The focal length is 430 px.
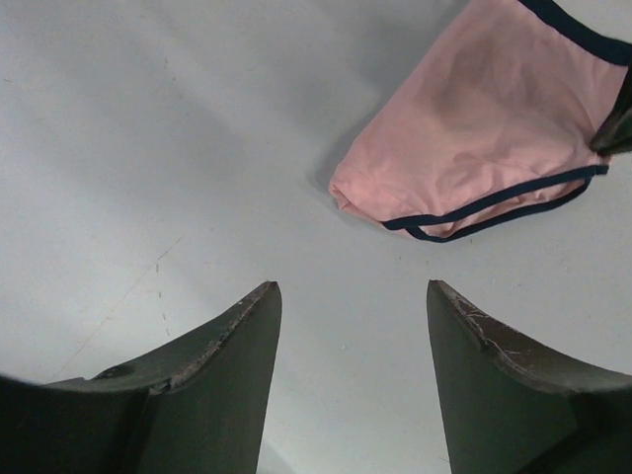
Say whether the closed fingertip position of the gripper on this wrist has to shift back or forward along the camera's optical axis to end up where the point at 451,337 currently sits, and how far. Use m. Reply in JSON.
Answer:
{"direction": "back", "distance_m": 0.041}

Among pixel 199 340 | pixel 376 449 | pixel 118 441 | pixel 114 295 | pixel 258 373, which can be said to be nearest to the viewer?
pixel 118 441

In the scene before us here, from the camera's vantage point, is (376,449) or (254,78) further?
(254,78)

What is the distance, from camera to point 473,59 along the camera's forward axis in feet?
1.03

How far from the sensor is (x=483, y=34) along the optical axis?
0.32 metres

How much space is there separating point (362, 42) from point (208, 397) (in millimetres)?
307

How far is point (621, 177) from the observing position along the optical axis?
29.5 cm

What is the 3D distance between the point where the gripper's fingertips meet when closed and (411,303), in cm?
16.0

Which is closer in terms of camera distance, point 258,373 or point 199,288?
point 258,373

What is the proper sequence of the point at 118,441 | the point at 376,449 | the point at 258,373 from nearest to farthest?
the point at 118,441 → the point at 258,373 → the point at 376,449

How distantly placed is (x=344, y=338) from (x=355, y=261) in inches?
2.15

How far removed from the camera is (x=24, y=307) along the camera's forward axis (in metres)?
0.32

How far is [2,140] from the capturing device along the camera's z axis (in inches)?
13.20

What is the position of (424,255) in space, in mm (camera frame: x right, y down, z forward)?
(78, 13, 300)

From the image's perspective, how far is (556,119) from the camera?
0.30m

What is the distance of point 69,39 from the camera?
13.49 inches

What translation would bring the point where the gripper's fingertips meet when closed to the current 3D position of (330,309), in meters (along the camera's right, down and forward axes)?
(-0.002, 0.032, 0.151)

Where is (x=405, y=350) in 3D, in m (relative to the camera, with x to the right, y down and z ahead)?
(0.063, 0.079, 0.292)

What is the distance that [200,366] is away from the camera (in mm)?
79

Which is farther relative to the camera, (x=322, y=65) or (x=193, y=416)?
(x=322, y=65)

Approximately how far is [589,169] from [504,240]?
82 mm

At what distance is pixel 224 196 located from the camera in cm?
31.7

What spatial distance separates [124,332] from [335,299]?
149 millimetres

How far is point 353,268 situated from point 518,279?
11.9 centimetres

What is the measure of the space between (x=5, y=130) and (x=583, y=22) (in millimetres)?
449

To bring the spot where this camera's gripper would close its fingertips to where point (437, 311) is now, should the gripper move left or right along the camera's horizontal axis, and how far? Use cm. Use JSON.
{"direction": "right", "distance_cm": 2.4}

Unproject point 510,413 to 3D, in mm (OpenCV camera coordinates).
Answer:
(32, 29, 67)
